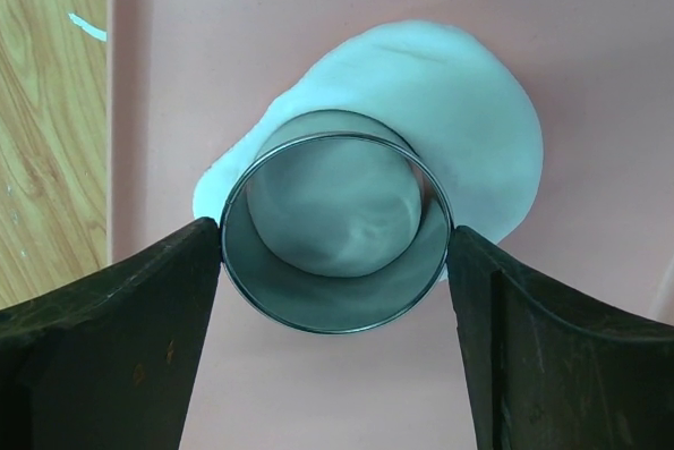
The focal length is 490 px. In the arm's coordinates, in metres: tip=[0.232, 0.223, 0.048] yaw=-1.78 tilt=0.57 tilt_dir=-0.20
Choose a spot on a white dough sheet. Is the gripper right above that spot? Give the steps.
White dough sheet: at (411, 75)
Going straight down, the gripper lands at: (336, 202)
Gap right in the picture ≈ 0.025 m
Gap up in the picture ≈ 0.045 m
Picture right, in the arm's axes = (cos(yaw), sin(yaw)) = (cos(-1.78), sin(-1.78)) = (-0.208, -0.978)
Picture up, in the arm's axes = (-sin(yaw), cos(yaw)) = (0.978, -0.208)
Move = gap right × picture right + gap up × picture up = 0.025 × (-0.208, -0.978) + 0.045 × (0.978, -0.208) = (0.039, -0.034) m
Target = tip + move = (0.232, 0.223) + (0.039, -0.034) = (0.271, 0.189) m
Length of the move = √(0.039² + (-0.034)²) = 0.052 m
Lined up (within 0.02 m)? 0.052 ≥ 0.02, so no
